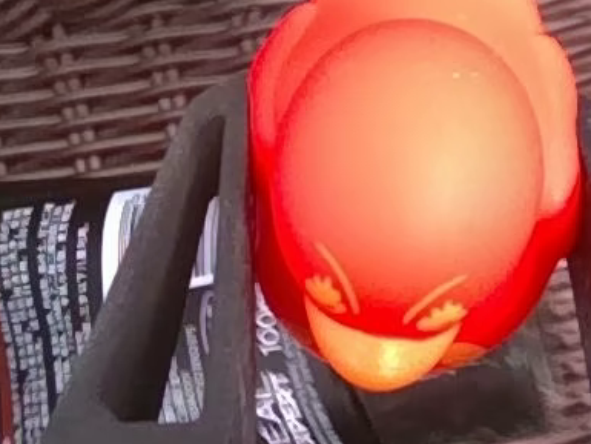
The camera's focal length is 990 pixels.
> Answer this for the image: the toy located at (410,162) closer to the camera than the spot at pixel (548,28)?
Yep
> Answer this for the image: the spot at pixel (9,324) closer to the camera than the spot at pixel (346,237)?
Nope
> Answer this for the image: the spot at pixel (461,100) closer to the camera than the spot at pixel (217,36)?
Yep
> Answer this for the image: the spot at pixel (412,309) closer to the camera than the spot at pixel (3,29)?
Yep
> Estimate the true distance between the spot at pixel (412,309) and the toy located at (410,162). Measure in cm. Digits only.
1.4
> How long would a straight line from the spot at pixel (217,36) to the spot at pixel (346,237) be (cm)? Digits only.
12.7
